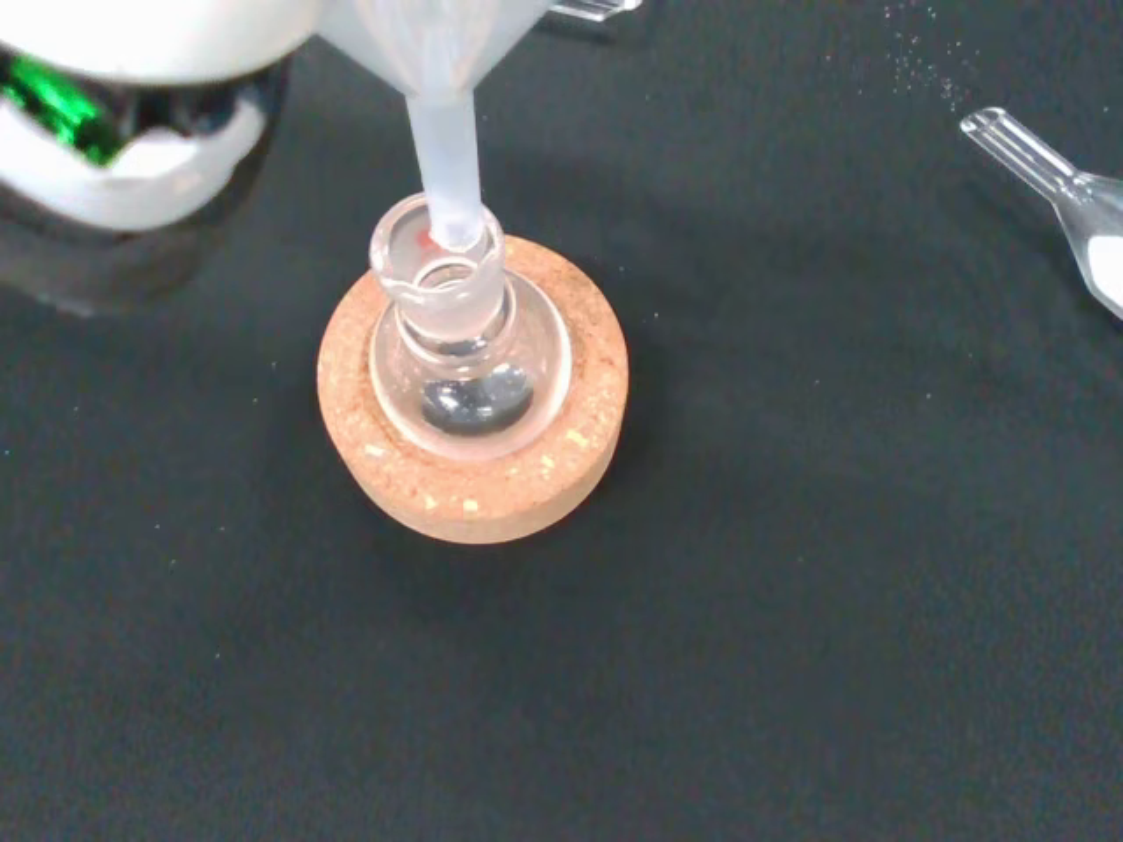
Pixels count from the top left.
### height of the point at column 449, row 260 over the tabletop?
About 8.6 cm

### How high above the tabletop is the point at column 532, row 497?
About 2.6 cm

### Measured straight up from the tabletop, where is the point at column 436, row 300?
About 8.3 cm

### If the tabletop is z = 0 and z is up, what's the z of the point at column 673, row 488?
About 0.0 cm

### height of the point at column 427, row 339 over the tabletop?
About 6.3 cm

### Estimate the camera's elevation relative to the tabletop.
About 28.1 cm

